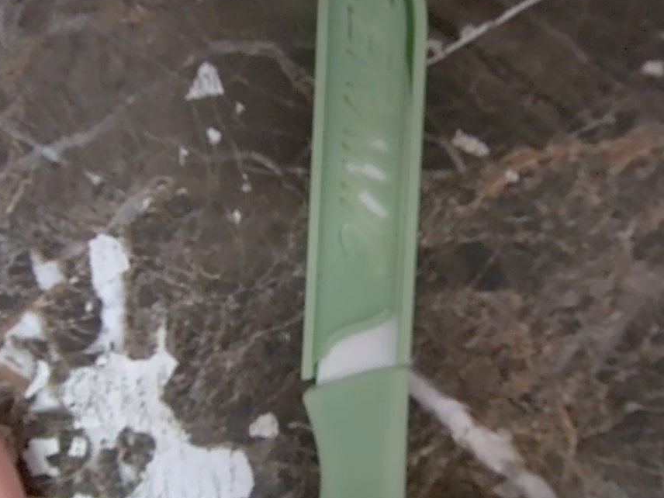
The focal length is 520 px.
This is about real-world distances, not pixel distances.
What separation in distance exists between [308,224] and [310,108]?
0.067ft

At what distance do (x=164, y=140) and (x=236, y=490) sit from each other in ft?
0.213

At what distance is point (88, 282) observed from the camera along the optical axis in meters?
0.104

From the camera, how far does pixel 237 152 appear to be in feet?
0.337

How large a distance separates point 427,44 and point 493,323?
5.0 centimetres

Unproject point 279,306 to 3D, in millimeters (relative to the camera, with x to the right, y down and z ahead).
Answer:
(-10, 11, 100)

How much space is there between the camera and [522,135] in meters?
0.097

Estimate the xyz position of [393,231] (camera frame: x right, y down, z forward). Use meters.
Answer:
(0.011, -0.003, 0.094)

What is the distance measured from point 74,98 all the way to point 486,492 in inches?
4.20

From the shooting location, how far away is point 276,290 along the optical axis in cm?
10.0

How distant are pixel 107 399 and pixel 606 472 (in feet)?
0.315

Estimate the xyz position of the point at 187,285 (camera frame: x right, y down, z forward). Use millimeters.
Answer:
(-28, 7, 102)

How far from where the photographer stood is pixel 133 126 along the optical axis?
105 millimetres

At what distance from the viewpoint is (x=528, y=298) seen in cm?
9.5

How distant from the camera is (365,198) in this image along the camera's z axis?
0.308ft

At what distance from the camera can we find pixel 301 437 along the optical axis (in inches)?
3.85

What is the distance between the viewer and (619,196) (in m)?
0.094

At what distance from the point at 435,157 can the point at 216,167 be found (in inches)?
1.64
